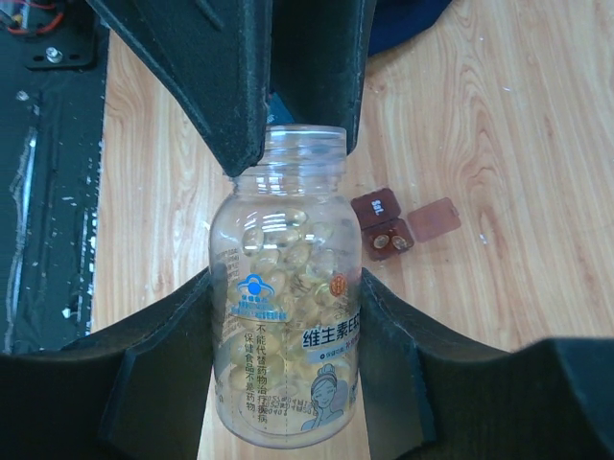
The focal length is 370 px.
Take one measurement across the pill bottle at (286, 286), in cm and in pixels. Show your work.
Physical size ≈ 4.5 cm
Edges: (213, 289), (359, 284)
Size in the image = √((359 − 213)² + (289 − 284)²) = 146 px
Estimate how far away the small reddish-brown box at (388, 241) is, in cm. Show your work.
Physical size ≈ 2.9 cm
Edges: (381, 223), (393, 254)
Size in the image = √((393 − 381)² + (254 − 223)²) = 33 px
Depth = focal length × physical size / size in the image = 370 × 2.9 / 33 = 32.5 cm
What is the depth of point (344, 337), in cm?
11.3
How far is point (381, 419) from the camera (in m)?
0.094
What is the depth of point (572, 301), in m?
0.329
